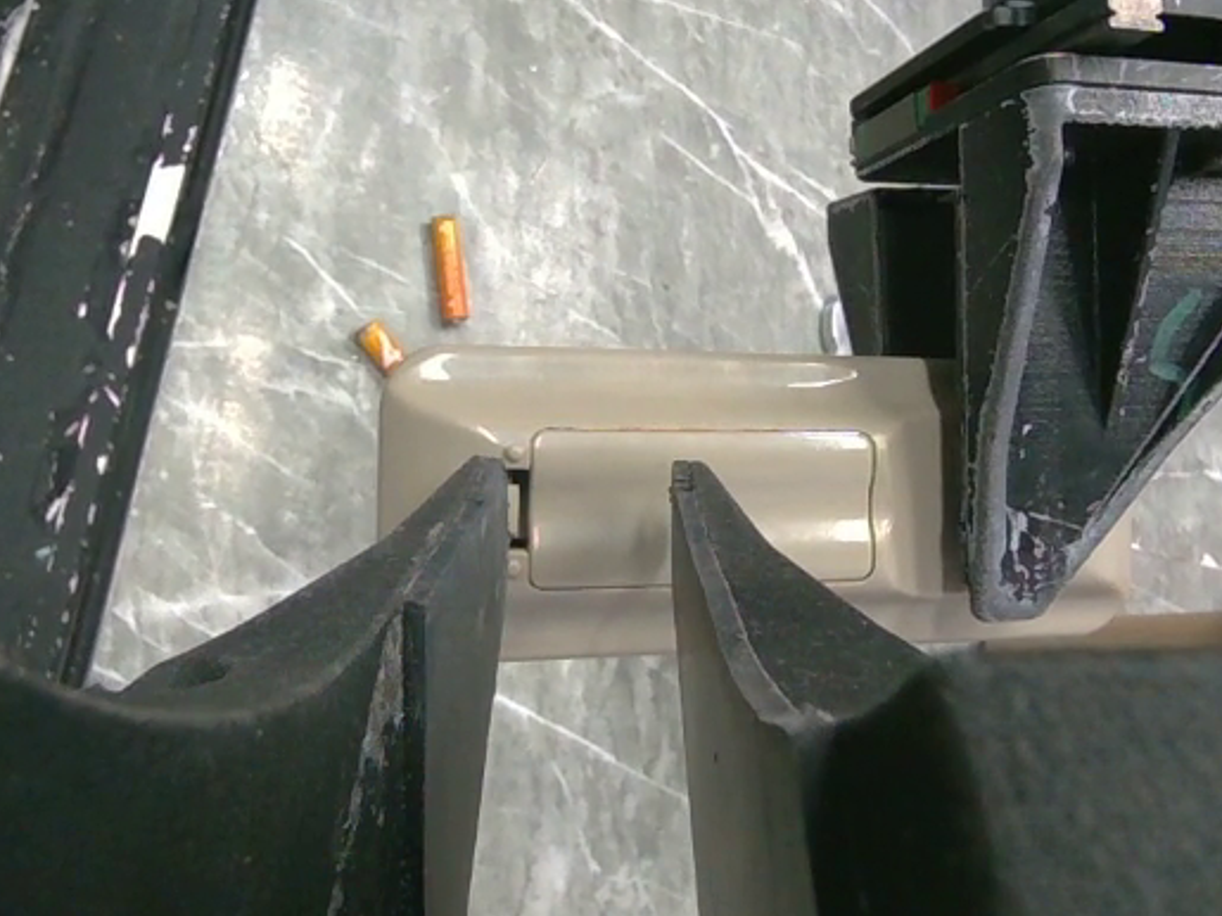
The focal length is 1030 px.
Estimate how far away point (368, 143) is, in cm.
41.1
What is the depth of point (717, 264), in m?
0.489
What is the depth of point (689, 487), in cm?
12.9
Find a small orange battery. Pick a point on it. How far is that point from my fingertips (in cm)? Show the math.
Where the fingertips would meet: at (586, 481), depth ≈ 14.9 cm
Small orange battery: at (449, 266), depth ≈ 41.0 cm
Forward = object depth - fingertip depth = 41.0 - 14.9 = 26.1 cm
Right of the fingertips ≈ -6.4 cm
Down from the fingertips ≈ -5.2 cm
Total distance = √(forward² + right² + down²) = √(26.1² + (-6.4)² + (-5.2)²) = 27.4 cm
